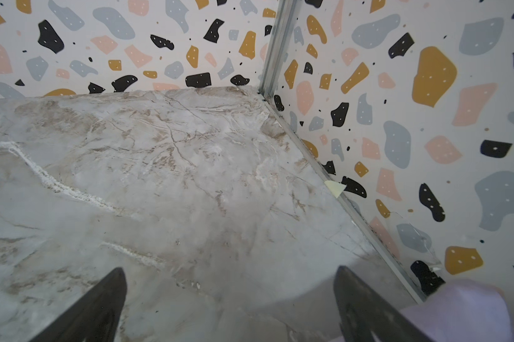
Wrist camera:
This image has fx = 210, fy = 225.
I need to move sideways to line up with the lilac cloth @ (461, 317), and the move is 16cm to the right.
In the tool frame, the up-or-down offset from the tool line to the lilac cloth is 7cm down.
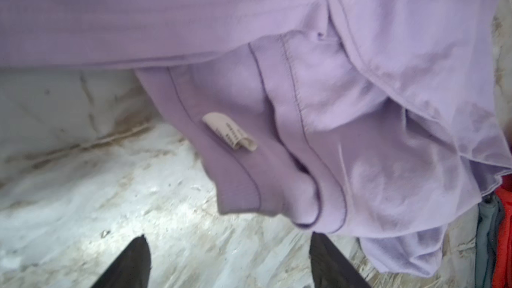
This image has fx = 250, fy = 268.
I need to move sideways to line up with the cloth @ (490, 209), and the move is 33cm to the right.
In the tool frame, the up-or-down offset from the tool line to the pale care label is 3cm up.
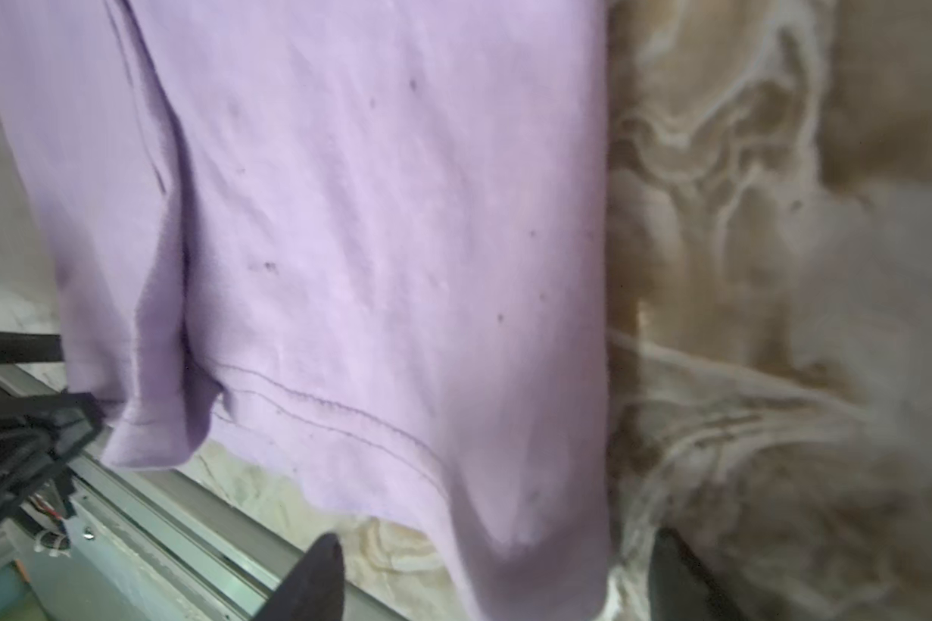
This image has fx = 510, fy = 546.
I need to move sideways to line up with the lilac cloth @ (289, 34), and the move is 4cm to the left.
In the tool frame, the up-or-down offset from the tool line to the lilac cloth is 8cm up.
